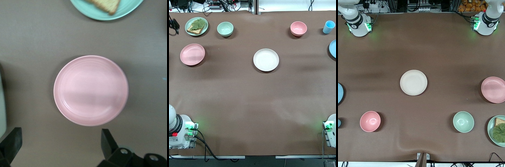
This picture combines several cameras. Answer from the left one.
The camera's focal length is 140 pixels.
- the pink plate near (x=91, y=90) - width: 8.1 inches
